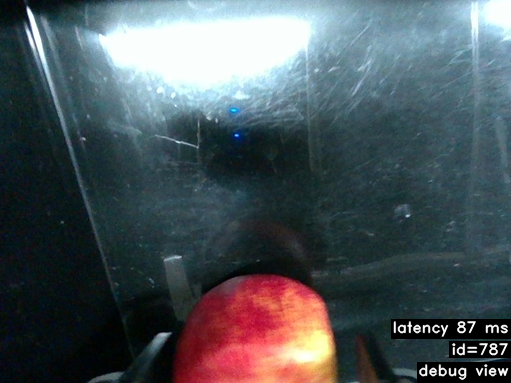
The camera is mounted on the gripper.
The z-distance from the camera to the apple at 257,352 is thirteen centimetres.
